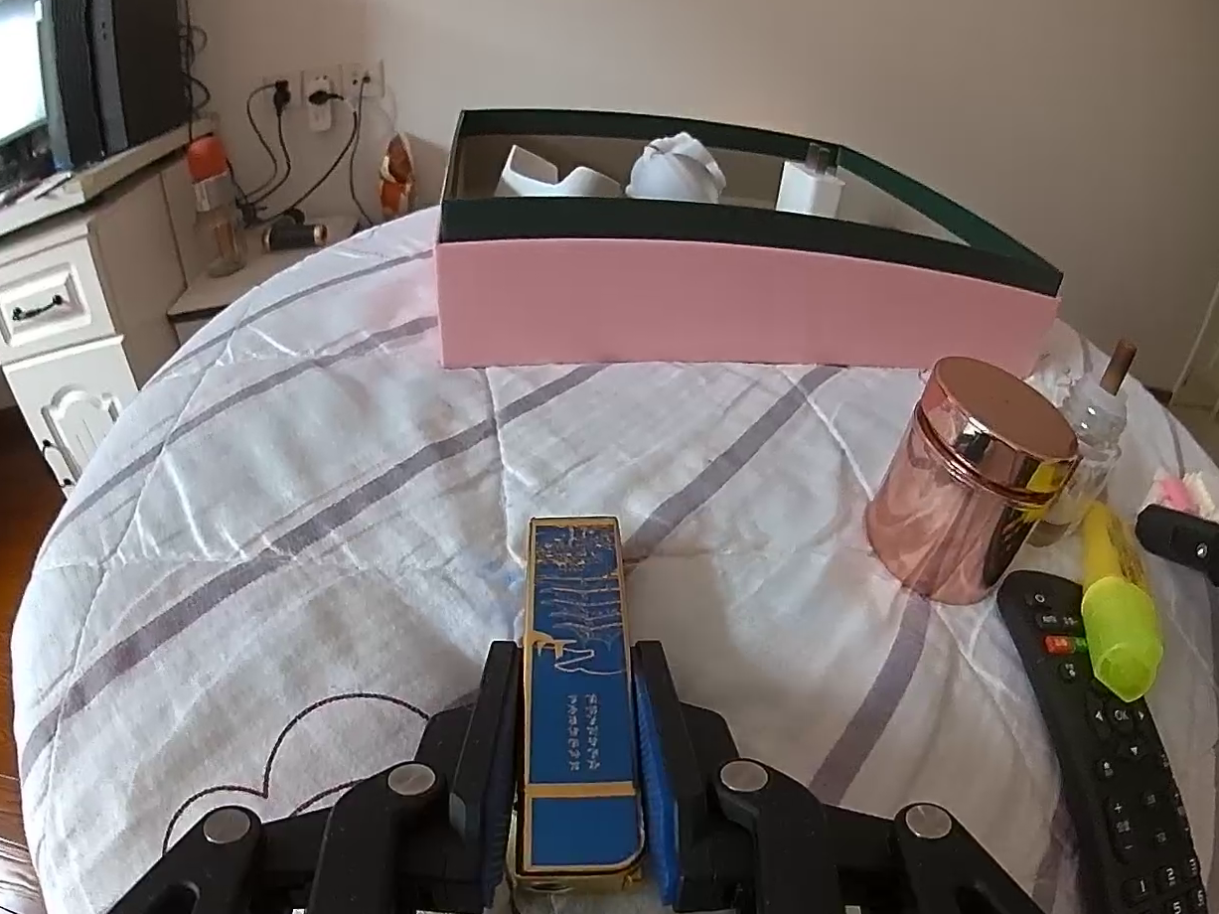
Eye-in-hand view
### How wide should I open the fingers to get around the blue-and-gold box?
0.018 m

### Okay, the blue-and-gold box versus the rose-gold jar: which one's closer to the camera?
The blue-and-gold box

